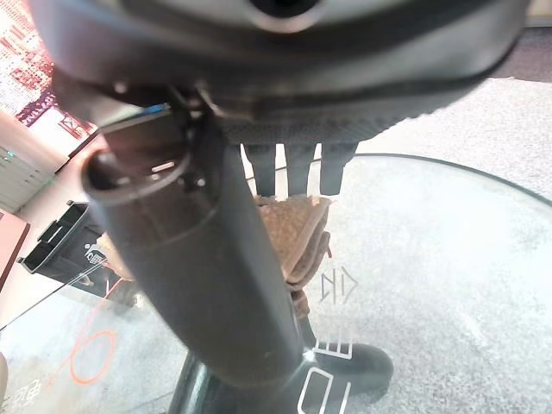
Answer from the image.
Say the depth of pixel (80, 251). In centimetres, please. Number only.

70.5

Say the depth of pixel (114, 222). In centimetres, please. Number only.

5.8

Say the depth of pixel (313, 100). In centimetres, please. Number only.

5.4

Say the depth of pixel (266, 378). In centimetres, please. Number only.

10.0

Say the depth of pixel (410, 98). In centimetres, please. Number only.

5.5

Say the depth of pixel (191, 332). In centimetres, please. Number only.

7.9

